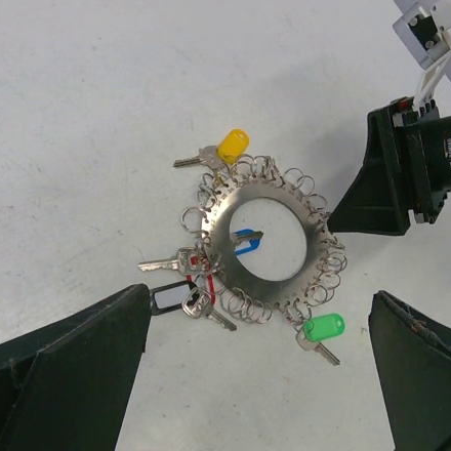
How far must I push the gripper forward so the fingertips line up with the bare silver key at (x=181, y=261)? Roughly 0.133 m
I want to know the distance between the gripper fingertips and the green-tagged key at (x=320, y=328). Roughly 0.253 m
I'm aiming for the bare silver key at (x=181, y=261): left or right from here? Left
